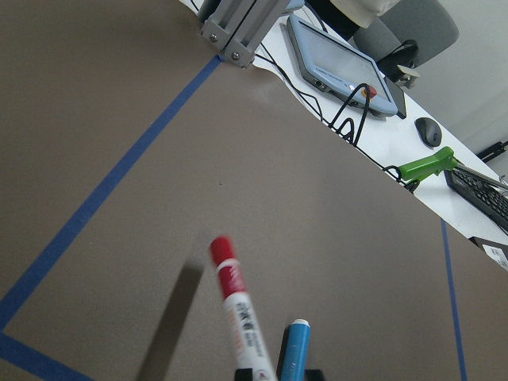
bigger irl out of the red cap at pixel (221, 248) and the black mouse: the black mouse
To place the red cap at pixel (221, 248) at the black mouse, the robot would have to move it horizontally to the right in the image.
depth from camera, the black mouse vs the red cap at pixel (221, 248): farther
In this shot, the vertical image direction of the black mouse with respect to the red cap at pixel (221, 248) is up.
